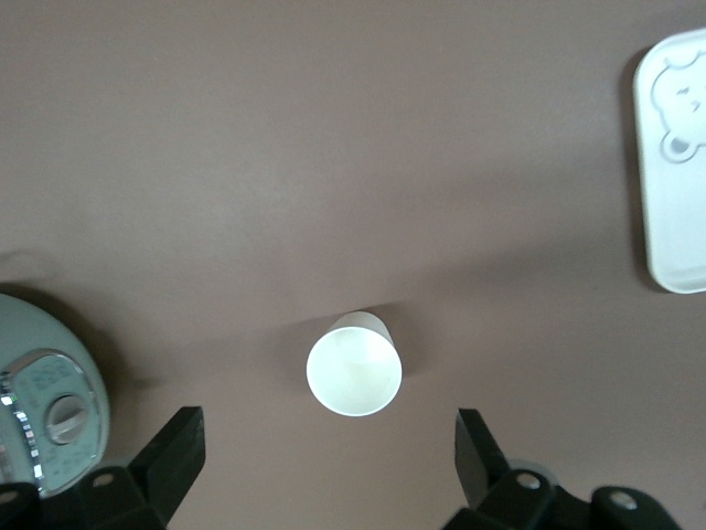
Tool tip up/down in camera frame to the cream tray at (x=673, y=165): up
TCP approach distance the cream tray at (x=673, y=165) (mm): 222
the rice cooker at (x=50, y=413) offset from fingertips along pointing direction (mm): 183
sideways offset of the cream tray at (x=673, y=165) from fingertips (mm): 289 to the right
TCP lateral offset to the rice cooker at (x=50, y=413) (mm): 245 to the left
